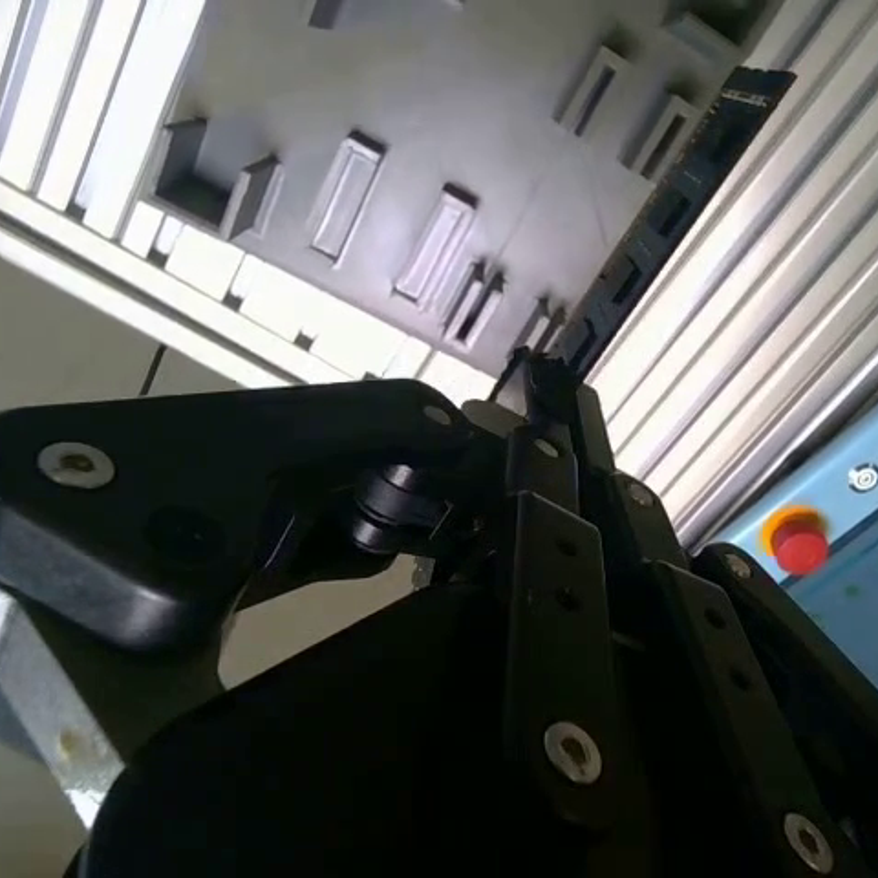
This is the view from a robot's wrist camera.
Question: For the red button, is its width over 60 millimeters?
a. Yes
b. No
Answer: b

